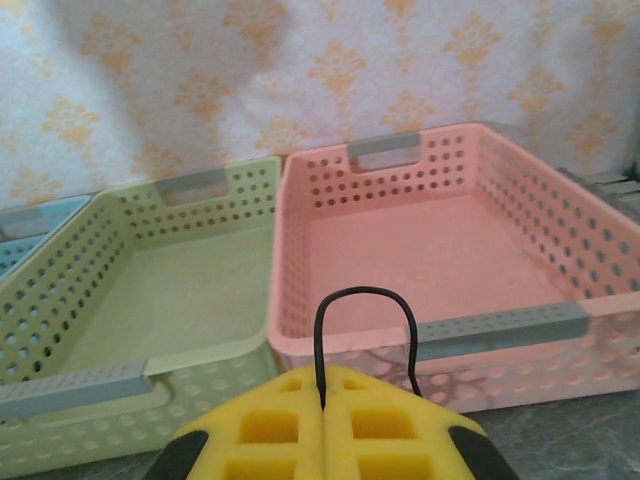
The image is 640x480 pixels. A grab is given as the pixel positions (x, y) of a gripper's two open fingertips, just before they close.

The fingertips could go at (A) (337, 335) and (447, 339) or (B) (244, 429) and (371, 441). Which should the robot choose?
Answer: A

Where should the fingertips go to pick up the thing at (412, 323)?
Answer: [[380, 296], [396, 359]]

